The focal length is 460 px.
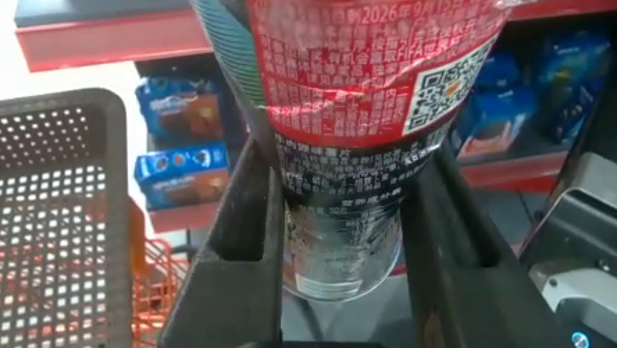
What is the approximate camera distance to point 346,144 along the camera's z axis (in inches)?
2.77

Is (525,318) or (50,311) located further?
(50,311)

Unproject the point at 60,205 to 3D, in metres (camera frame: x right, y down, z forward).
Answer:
(-0.244, 0.031, 0.445)

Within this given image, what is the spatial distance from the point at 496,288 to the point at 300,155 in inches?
1.53

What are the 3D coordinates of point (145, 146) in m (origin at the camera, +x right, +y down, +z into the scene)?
(-0.277, -0.046, 0.766)

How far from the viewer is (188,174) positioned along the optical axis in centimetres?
69.8

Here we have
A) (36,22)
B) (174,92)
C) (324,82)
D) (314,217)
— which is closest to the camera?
(324,82)

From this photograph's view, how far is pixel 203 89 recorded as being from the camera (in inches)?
27.98

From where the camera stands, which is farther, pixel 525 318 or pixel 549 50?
pixel 549 50

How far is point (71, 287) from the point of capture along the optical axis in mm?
413

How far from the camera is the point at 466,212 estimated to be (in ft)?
0.291

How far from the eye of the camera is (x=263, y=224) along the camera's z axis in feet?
0.282

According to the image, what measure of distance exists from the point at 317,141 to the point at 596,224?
1.546ft

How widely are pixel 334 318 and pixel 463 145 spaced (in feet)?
1.816

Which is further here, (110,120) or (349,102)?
(110,120)

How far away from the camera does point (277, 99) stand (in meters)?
0.065

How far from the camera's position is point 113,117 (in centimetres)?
41.3

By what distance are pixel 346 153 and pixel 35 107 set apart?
0.428 meters

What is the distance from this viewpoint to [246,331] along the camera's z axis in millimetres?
69

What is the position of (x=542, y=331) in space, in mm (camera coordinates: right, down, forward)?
(35, 24, 70)

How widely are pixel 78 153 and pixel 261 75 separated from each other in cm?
45.1

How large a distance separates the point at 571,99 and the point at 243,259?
2.990ft

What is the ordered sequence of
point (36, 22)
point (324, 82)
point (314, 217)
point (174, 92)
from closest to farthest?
point (324, 82)
point (314, 217)
point (36, 22)
point (174, 92)
